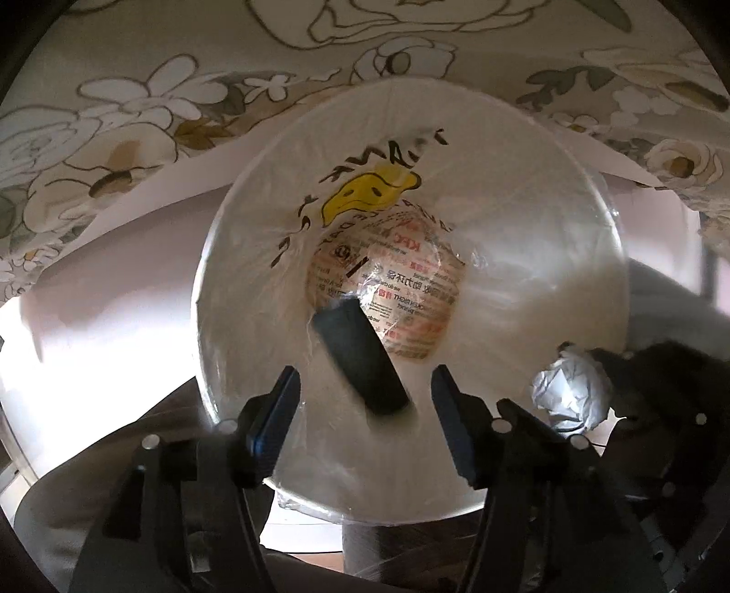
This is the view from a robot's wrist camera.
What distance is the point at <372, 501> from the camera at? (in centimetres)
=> Roughly 14.9 centimetres
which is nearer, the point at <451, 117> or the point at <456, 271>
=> The point at <451, 117>
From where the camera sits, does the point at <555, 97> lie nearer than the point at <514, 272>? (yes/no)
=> Yes
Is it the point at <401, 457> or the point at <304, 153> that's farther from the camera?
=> The point at <401, 457>
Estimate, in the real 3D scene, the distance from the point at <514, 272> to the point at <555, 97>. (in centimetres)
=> Roughly 17.4 centimetres
